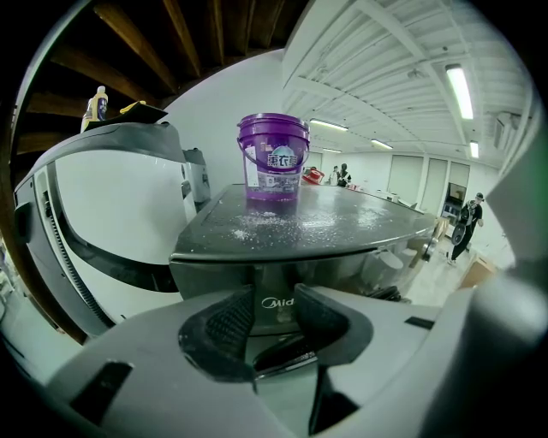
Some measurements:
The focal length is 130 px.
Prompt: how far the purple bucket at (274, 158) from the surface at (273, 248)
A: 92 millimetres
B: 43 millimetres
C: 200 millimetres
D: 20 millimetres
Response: C

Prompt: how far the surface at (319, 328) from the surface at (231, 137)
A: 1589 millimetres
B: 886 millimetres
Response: A

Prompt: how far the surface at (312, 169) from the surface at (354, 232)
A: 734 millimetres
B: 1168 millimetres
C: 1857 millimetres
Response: A

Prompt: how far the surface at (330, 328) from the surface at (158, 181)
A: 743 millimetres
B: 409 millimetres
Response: B

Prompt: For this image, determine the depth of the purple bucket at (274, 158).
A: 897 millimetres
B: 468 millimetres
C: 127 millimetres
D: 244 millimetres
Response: D

